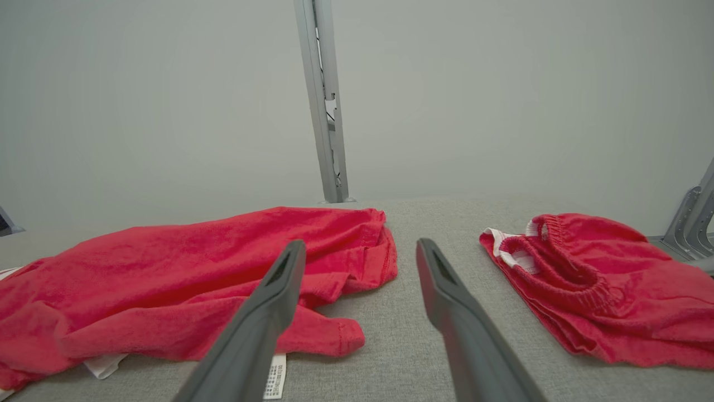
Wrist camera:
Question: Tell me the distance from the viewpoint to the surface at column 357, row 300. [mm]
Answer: 237 mm

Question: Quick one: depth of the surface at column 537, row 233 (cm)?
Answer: 27.4 cm

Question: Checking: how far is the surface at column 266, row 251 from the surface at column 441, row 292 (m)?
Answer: 0.214 m

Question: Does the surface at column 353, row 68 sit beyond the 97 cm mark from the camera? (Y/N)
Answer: N

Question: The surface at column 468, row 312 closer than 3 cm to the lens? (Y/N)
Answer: N

